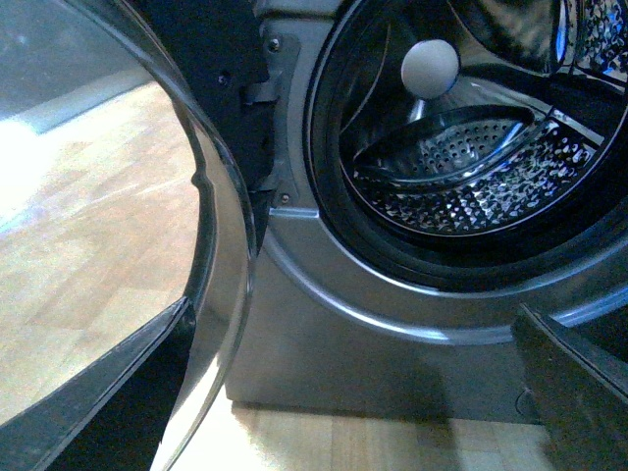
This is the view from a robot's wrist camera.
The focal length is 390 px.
camera to the pale ball seen at (431, 67) distance pls
[cm]
72.7 cm
What would you say the width of the pale ball seen at (431, 67) is (cm)?
10.9 cm
